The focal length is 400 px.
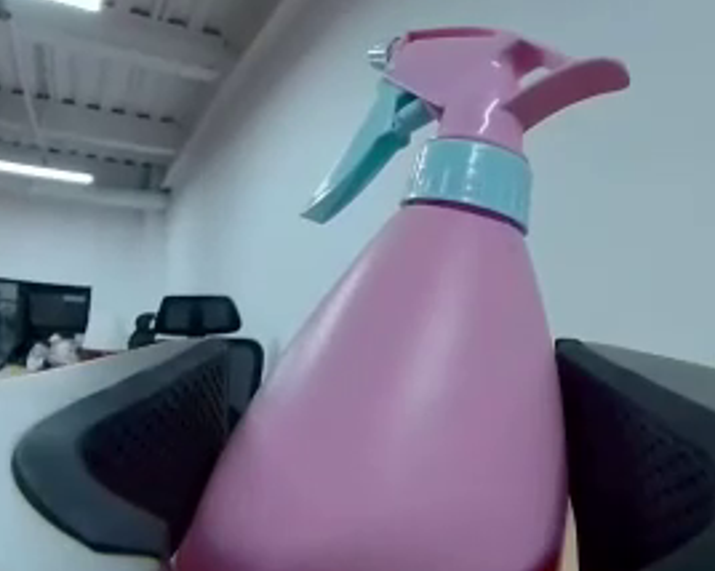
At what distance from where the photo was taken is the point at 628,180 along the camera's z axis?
33.65 inches

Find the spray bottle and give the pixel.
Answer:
(398, 497)

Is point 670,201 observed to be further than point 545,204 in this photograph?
No

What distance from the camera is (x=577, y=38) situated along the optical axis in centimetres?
88.6

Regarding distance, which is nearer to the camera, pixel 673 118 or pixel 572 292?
pixel 673 118

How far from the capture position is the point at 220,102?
3.664 metres

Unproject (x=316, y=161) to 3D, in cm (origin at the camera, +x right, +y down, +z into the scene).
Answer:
(-23.3, -65.8, 211.0)

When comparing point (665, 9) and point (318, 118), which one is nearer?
point (665, 9)

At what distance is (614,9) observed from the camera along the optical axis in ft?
2.554

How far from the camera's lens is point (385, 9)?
1581 mm

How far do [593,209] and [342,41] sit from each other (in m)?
1.649

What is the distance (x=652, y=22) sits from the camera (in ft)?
2.329

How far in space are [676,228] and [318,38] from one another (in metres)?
2.172

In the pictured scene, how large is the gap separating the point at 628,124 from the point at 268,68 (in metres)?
2.745

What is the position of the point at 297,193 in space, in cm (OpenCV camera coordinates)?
(-35.3, -51.6, 228.7)

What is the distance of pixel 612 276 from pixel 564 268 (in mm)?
136

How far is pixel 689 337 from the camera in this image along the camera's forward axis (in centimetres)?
78.0

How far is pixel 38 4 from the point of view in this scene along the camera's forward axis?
255.5 cm
